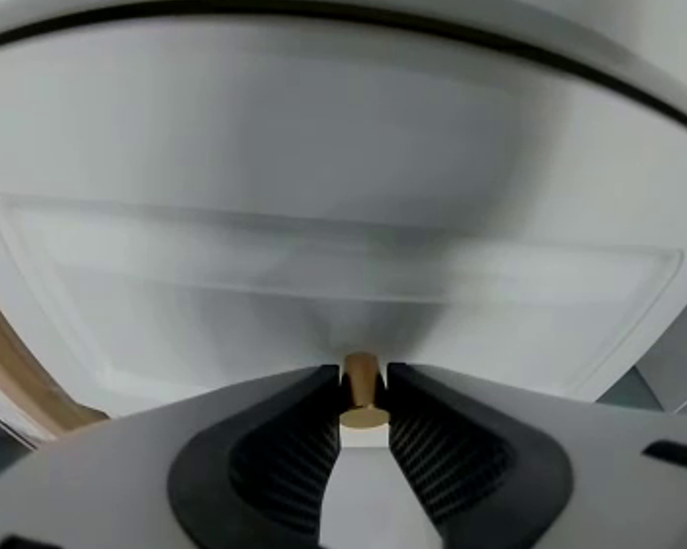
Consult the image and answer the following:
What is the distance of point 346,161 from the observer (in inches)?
2.49

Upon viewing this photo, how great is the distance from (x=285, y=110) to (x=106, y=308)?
103 millimetres

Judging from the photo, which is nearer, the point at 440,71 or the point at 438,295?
the point at 440,71

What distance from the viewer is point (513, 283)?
0.303 ft

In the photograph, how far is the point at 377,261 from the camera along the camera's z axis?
0.084 m

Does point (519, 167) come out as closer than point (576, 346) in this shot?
Yes

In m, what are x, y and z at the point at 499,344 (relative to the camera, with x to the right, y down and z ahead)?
(0.064, 0.031, 0.115)

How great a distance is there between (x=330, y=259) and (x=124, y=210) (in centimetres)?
6.1

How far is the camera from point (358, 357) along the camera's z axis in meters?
0.124

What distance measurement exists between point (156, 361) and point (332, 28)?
143 millimetres

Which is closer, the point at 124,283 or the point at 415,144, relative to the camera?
the point at 415,144

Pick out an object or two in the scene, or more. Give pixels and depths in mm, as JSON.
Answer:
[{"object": "small wooden knob", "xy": [358, 391], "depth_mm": 118}]

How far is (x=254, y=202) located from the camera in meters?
0.071

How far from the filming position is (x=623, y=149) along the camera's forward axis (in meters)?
0.058

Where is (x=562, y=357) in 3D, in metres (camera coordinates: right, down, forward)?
(0.109, 0.046, 0.129)

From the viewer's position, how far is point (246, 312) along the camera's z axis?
0.099 m

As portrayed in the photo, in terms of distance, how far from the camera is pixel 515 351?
120 millimetres

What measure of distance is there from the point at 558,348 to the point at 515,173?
103 millimetres
